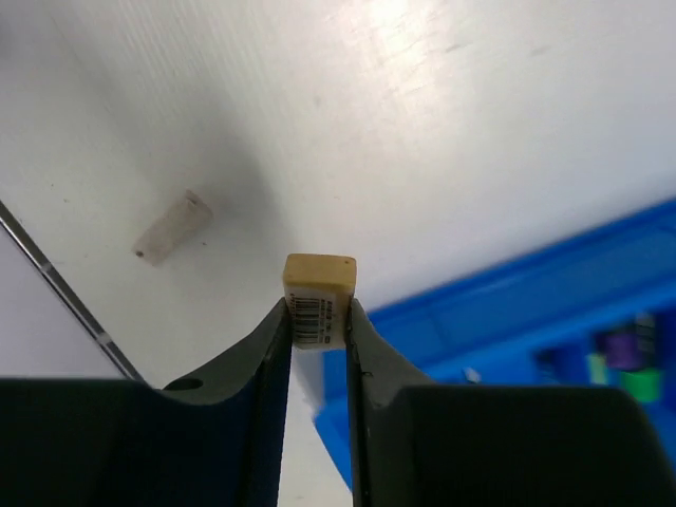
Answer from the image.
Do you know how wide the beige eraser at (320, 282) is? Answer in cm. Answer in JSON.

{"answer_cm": 2.0}

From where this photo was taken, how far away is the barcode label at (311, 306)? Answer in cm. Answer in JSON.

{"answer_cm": 13.4}

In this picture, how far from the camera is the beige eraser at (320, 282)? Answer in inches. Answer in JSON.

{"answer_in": 5.0}

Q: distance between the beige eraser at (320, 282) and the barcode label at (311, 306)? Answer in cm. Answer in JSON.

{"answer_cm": 1.1}

